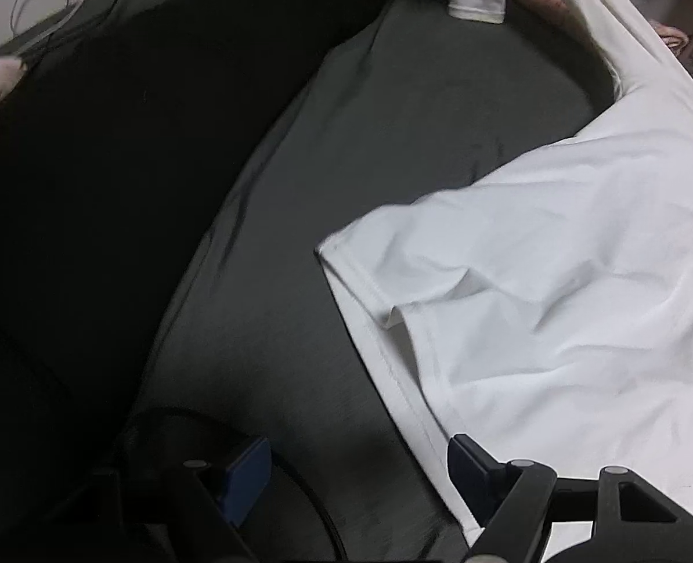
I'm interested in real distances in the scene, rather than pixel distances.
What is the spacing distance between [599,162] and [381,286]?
23.0 cm

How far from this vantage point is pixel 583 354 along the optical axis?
0.763 feet

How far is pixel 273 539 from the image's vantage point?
196mm

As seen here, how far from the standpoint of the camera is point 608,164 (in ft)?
1.03

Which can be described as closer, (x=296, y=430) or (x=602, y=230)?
(x=296, y=430)

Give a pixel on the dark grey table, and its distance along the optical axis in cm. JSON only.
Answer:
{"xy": [410, 113], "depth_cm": 33.1}

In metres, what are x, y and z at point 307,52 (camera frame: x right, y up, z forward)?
(-0.035, 0.204, 0.345)

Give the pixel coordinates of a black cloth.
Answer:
(61, 201)

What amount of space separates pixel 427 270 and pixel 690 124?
0.41m

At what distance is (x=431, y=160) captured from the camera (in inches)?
12.08

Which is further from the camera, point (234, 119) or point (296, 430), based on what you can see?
point (234, 119)

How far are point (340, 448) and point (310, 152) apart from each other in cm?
20.6

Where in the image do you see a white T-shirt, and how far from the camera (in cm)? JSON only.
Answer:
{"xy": [613, 264], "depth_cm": 26.6}

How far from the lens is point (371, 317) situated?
0.795ft

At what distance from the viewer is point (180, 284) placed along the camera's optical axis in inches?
10.41

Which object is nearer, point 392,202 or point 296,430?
point 296,430

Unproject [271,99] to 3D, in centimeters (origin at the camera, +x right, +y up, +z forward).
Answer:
(-5.9, 14.6, 32.0)

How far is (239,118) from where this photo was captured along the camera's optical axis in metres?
0.30

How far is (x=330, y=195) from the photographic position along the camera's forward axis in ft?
0.95

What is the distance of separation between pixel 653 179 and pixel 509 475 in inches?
13.81
